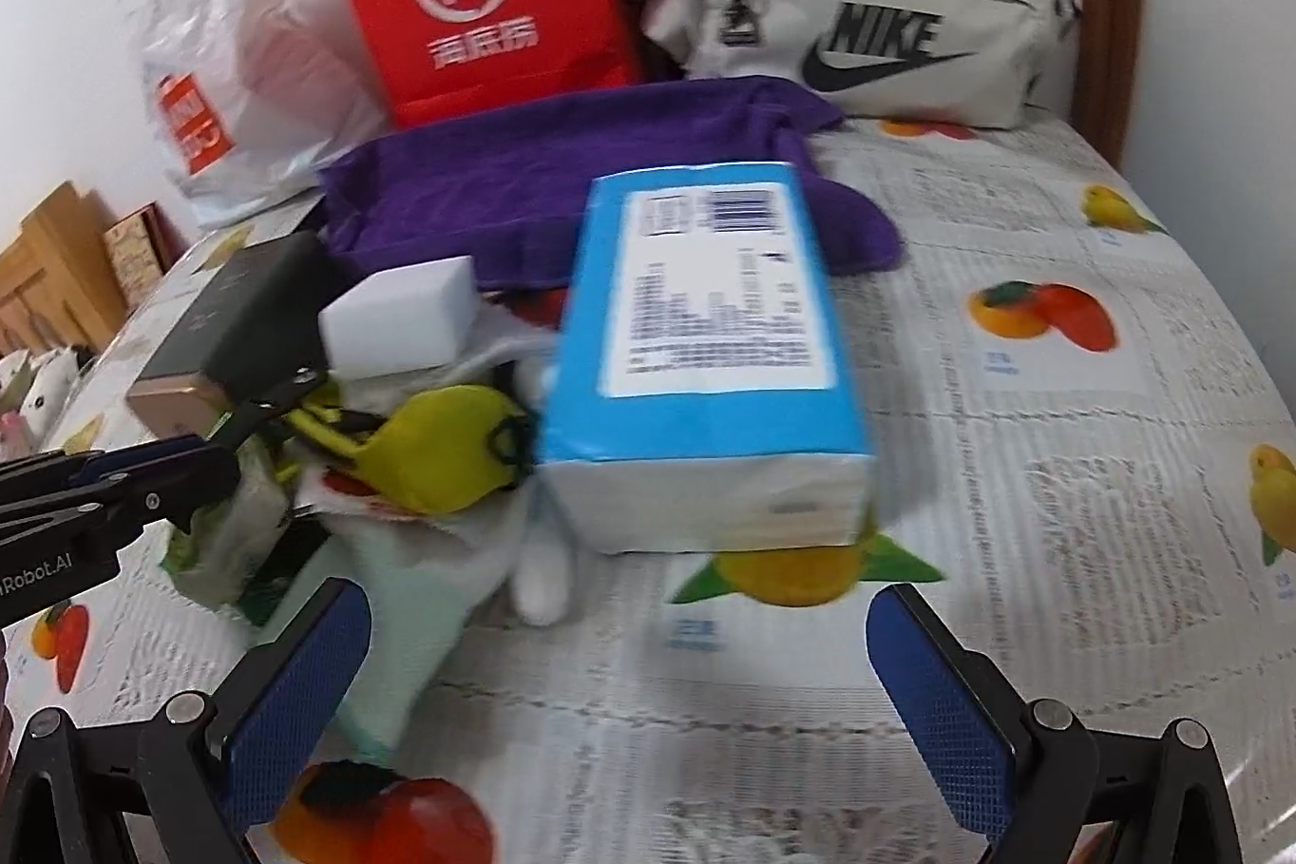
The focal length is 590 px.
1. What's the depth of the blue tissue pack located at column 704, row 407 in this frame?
Roughly 6 inches
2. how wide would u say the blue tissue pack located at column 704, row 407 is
Roughly 3 inches
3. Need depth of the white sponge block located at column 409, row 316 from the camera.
Roughly 8 inches
